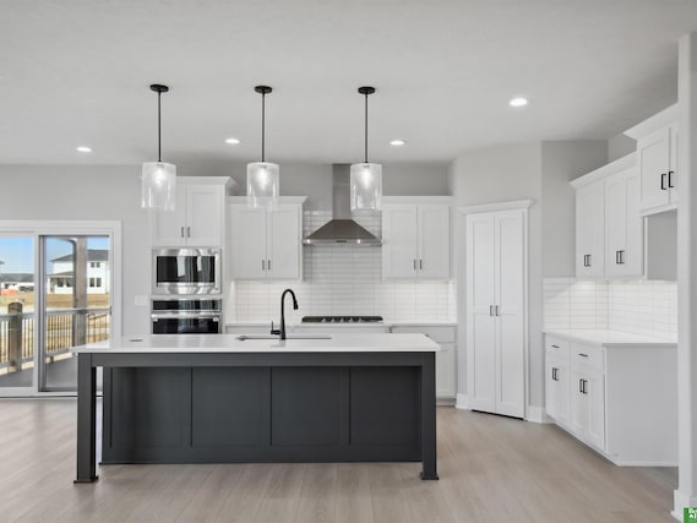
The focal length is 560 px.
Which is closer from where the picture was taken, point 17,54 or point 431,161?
point 17,54

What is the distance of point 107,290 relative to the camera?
6.70m

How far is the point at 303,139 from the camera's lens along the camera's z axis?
18.4 ft

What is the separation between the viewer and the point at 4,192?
6631mm

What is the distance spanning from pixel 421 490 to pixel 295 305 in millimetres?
1521

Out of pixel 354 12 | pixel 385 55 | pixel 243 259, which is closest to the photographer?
pixel 354 12

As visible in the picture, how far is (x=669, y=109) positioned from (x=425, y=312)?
3900 mm

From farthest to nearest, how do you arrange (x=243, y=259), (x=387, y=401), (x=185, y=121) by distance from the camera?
1. (x=243, y=259)
2. (x=185, y=121)
3. (x=387, y=401)

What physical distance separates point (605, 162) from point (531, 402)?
98.0 inches

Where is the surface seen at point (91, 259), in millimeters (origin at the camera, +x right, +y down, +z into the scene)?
(-3062, -29, 6706)

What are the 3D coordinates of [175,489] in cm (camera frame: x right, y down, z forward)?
(-113, 150, 370)

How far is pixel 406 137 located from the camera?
558 centimetres

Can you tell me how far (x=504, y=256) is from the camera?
18.9 feet

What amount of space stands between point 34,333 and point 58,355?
0.37 meters

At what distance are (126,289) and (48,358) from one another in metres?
1.24

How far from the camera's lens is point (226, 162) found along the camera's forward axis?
6.69 m

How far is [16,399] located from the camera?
255 inches

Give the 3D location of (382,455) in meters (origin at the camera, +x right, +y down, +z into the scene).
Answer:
(0.25, 1.44, 4.17)

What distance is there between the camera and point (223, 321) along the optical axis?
6212 mm

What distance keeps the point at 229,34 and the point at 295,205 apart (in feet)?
11.0

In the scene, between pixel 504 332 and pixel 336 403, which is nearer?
pixel 336 403

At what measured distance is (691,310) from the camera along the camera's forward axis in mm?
3197
